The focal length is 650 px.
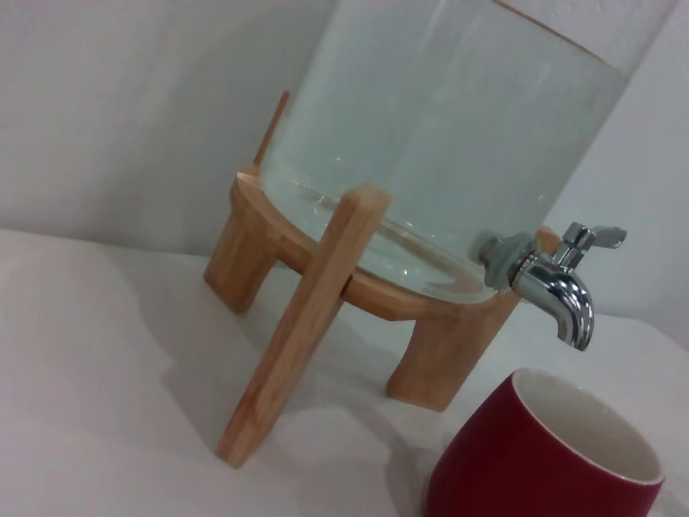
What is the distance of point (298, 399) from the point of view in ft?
1.164

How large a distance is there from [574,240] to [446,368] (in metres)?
0.125

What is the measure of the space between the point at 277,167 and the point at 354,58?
6.7 cm

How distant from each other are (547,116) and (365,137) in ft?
0.254

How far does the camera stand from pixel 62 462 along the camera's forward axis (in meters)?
0.247

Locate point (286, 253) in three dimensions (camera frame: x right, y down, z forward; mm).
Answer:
(-22, -4, 284)

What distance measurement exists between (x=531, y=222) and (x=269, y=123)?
0.636ft

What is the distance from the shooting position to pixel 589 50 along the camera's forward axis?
0.266m

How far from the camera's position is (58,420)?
0.264m

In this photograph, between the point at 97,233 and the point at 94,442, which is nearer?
the point at 94,442

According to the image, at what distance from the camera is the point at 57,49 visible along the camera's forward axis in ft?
1.142

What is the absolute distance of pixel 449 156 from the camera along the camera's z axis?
28.8cm

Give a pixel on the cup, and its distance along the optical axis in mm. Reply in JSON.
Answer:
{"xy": [544, 458], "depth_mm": 260}

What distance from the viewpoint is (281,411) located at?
0.309m

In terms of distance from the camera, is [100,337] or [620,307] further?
[620,307]

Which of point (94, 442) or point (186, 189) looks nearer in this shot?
point (94, 442)

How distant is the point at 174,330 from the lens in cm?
36.0

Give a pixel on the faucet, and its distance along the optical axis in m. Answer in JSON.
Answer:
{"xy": [550, 285], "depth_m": 0.293}

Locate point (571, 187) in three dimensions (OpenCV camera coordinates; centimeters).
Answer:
(22.0, -7.0, 62.2)
